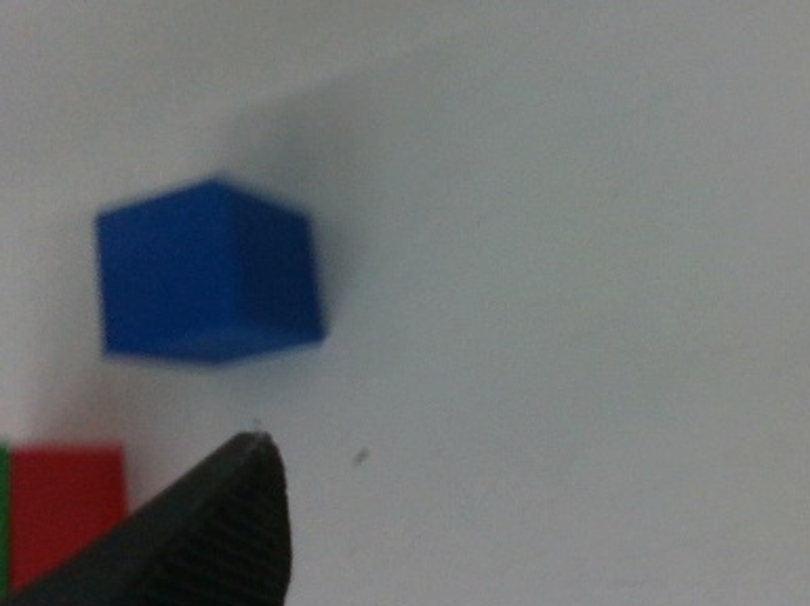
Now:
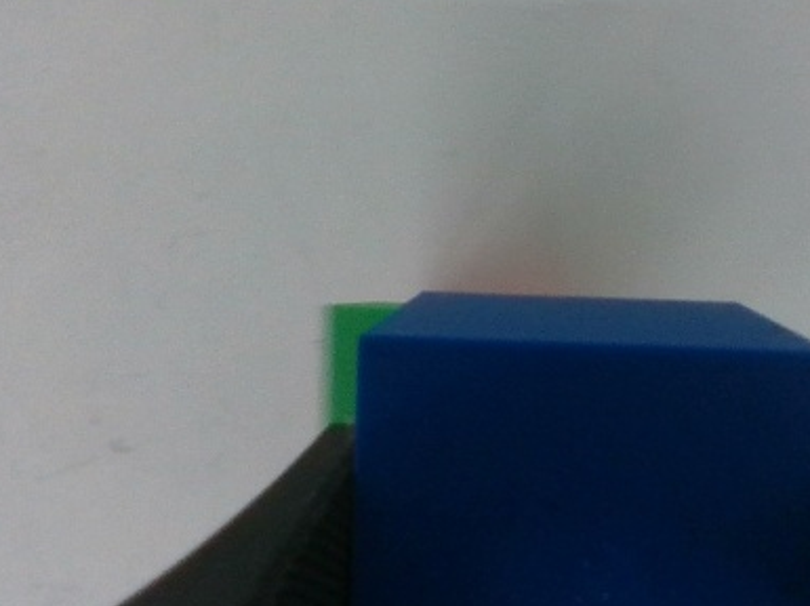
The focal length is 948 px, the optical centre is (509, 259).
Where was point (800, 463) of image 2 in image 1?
on the gripper
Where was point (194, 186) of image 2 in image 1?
out of view
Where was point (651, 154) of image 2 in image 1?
hidden
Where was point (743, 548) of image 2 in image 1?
moved
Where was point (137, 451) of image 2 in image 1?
out of view
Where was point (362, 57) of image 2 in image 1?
[34, 244]
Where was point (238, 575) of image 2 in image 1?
on the gripper
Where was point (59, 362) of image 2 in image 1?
out of view
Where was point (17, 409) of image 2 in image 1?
out of view
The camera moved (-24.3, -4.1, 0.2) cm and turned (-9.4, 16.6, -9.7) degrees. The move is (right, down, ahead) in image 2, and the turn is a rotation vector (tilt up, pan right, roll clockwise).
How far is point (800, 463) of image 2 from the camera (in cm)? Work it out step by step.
In image 1: it moves with the camera, so can't triangulate
Estimated depth ≈ 10.9 cm
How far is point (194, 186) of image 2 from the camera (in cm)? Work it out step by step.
In image 1: out of view, so can't triangulate
Estimated depth ≈ 30.9 cm
